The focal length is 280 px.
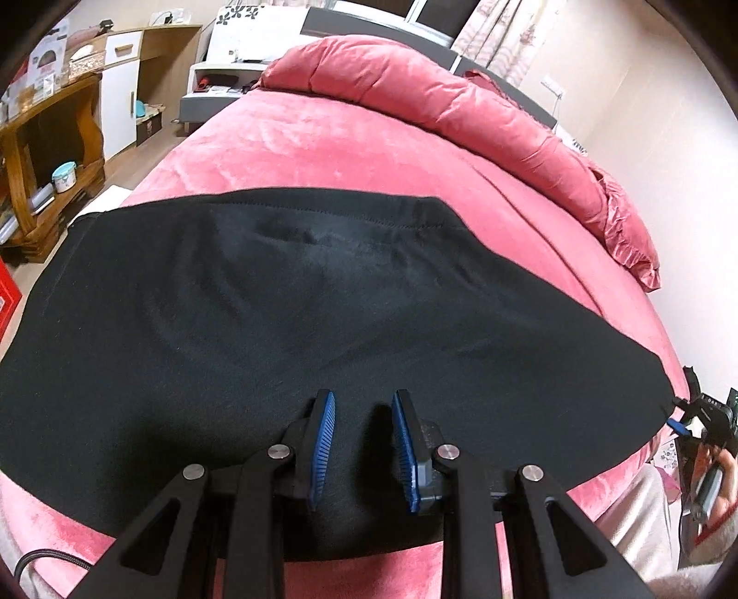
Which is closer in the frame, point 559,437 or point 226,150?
point 559,437

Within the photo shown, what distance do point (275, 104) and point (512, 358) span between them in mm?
575

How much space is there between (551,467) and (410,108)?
70.7cm

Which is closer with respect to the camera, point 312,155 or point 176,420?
point 176,420

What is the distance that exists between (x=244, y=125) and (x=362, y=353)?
406 mm

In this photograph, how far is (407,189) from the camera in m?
0.311

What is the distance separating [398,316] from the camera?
0.510 ft

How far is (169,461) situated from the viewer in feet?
0.275

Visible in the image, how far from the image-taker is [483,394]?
14.2 centimetres

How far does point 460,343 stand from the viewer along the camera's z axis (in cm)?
15.7

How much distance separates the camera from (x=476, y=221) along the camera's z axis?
0.323m

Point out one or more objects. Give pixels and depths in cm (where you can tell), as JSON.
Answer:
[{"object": "pants", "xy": [277, 314], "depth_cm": 13.6}, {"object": "wooden shelf", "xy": [51, 152]}]

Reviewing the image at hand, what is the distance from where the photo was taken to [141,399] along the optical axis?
92mm

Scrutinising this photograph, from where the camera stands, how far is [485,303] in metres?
0.179

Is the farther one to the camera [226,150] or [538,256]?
[538,256]

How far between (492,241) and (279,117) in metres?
0.388

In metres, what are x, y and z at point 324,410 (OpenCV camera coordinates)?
(-0.014, 0.033, 0.099)

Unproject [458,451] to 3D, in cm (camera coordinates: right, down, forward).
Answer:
(2.8, 3.9, 7.4)
